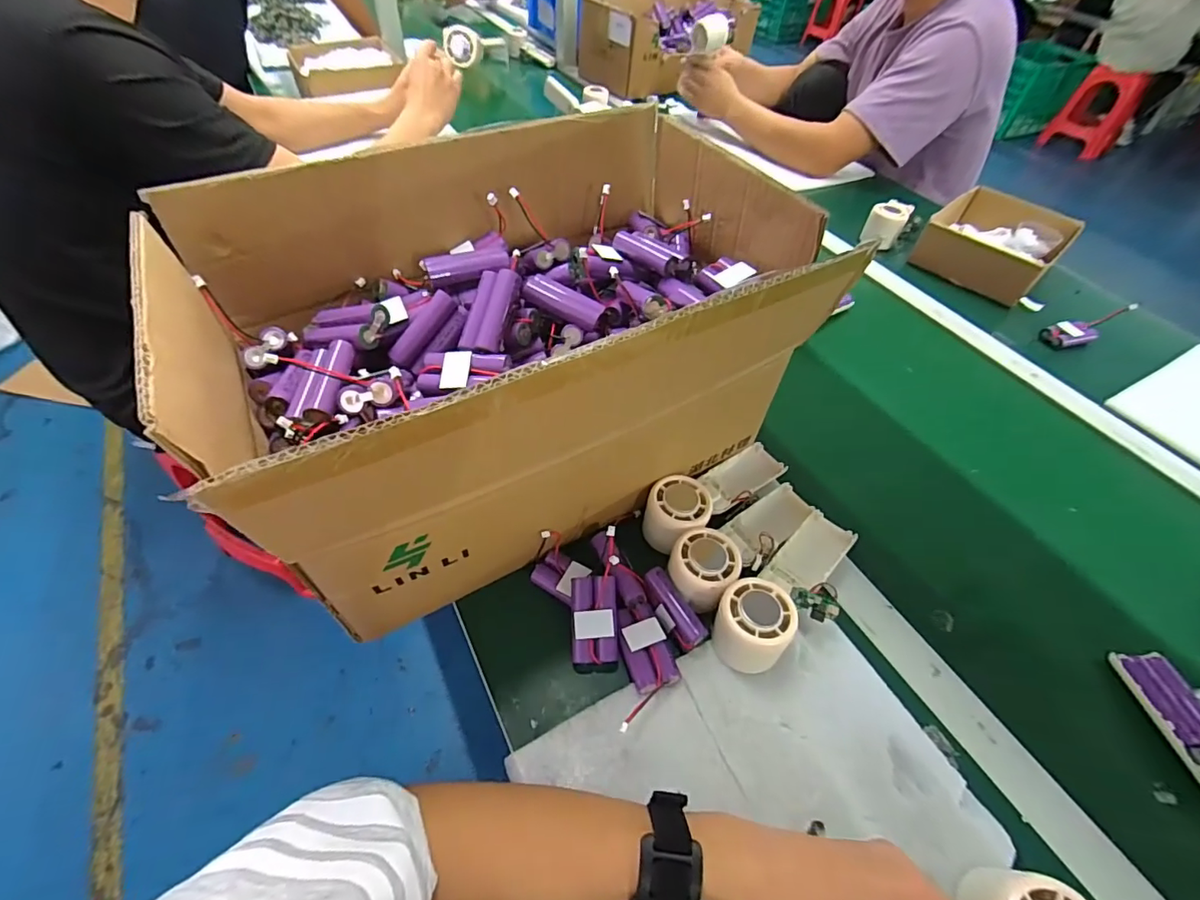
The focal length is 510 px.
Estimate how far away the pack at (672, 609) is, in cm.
42.0
